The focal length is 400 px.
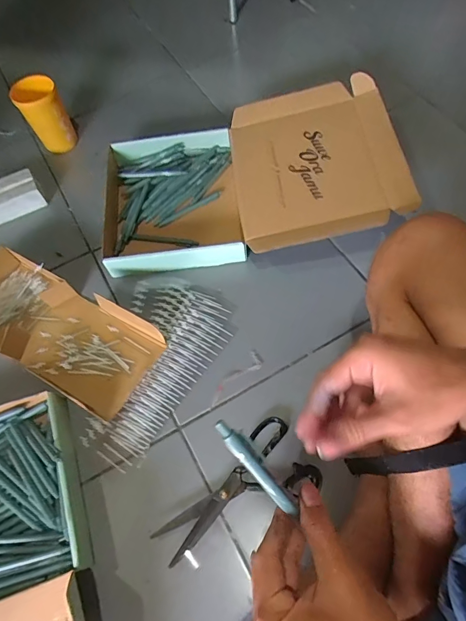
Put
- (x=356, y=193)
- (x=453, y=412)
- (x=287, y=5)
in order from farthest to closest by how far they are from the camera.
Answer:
(x=287, y=5), (x=356, y=193), (x=453, y=412)

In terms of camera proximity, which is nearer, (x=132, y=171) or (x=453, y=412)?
(x=453, y=412)

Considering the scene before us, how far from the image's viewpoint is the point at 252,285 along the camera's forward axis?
771 mm

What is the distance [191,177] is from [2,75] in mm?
704

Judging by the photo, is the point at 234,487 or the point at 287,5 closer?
the point at 234,487

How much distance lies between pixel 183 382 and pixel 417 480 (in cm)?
37.1

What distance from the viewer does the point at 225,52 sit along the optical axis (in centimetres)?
147.5

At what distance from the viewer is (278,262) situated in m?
0.74

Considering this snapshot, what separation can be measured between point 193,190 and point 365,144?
1.122ft

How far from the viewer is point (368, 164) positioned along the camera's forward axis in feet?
2.29

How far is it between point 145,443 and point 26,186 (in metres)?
0.57

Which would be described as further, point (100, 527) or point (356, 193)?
point (356, 193)

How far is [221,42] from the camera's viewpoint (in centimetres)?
145.7

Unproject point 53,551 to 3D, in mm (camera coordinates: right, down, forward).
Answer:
(-233, 315, 508)

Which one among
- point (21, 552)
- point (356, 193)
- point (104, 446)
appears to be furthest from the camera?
point (356, 193)

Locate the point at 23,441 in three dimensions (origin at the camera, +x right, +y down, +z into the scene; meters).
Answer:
(-0.310, 0.197, 0.599)

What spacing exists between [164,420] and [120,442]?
0.07 metres

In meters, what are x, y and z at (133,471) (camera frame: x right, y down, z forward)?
(-0.147, 0.241, 0.584)

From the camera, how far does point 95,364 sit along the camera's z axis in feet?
2.21

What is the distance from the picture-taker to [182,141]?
2.851ft

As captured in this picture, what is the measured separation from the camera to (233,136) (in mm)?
859

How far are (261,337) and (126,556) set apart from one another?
44.3 cm

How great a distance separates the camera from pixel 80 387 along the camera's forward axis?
65.6 centimetres
